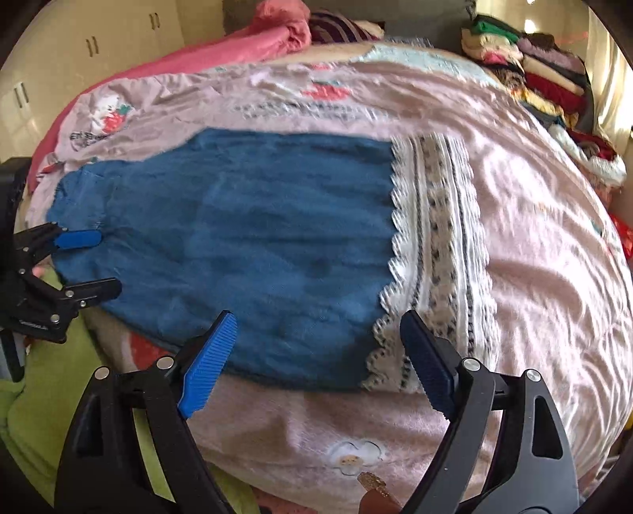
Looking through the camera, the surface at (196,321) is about 131 millimeters away.
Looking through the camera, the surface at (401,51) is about 803 millimeters away.
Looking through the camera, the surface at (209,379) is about 77 millimeters away.
